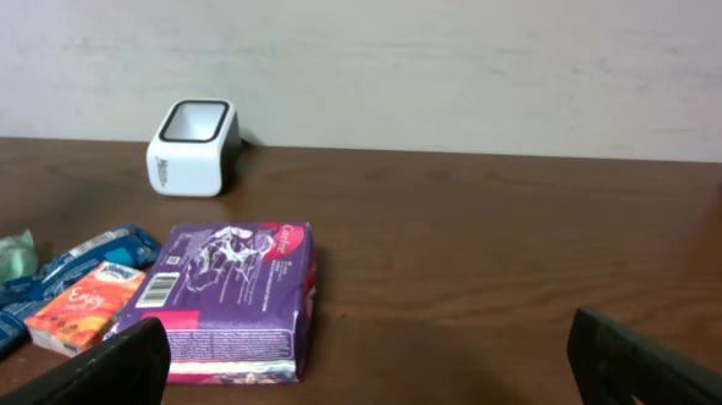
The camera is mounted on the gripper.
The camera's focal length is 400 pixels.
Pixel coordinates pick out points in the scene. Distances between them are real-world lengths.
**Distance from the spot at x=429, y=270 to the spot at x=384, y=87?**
29.6 centimetres.

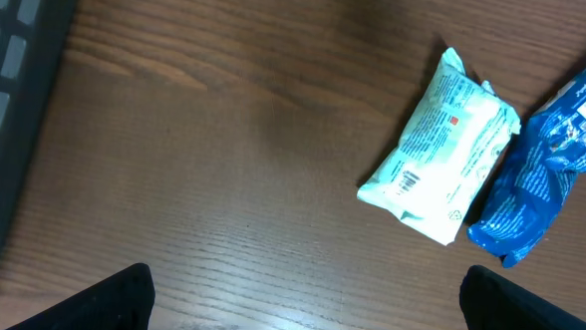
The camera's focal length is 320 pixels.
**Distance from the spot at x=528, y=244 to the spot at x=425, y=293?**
9.0 centimetres.

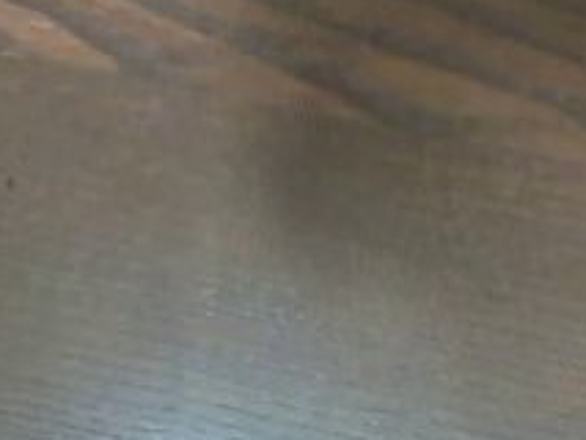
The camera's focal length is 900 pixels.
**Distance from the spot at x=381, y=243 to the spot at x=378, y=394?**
4.4 centimetres.

